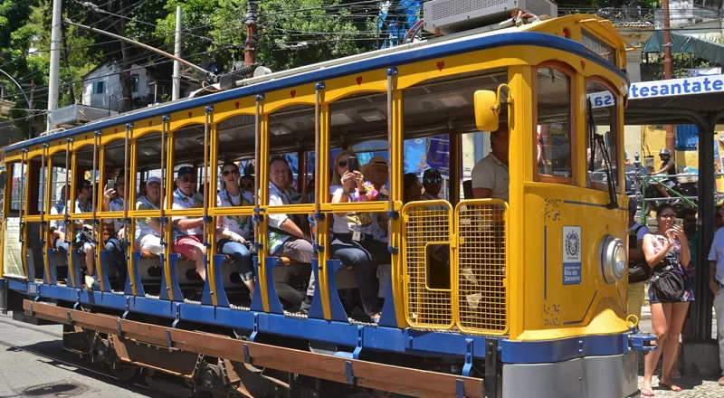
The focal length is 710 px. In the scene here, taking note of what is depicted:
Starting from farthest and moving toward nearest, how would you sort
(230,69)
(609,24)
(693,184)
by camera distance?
(230,69) > (693,184) > (609,24)

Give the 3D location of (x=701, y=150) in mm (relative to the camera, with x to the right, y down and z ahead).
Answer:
(3942, -562, 8289)

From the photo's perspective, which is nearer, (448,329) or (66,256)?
(448,329)

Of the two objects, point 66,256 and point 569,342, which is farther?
point 66,256

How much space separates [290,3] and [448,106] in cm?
1407

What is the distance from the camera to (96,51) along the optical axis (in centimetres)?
3155

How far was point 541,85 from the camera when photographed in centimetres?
512

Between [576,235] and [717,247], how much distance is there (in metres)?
3.87

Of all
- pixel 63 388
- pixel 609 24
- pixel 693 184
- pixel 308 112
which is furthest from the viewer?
pixel 693 184

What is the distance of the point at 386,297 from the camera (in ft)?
16.8

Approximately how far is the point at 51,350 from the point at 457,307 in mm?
8063

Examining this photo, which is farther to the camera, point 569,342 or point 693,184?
point 693,184

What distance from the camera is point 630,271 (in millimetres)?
7137

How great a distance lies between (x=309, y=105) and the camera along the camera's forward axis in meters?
5.91

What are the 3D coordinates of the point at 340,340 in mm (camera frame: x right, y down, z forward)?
(-163, 1089, 5492)

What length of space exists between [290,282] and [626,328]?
287 cm

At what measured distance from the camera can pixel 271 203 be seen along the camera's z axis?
621 cm

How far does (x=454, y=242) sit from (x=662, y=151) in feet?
33.9

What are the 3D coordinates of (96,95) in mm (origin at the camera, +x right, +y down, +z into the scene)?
(-15263, -5955, 41062)

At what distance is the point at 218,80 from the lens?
712cm

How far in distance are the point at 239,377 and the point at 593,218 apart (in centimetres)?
352

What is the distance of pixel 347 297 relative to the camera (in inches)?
233

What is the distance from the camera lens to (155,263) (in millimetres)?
8148
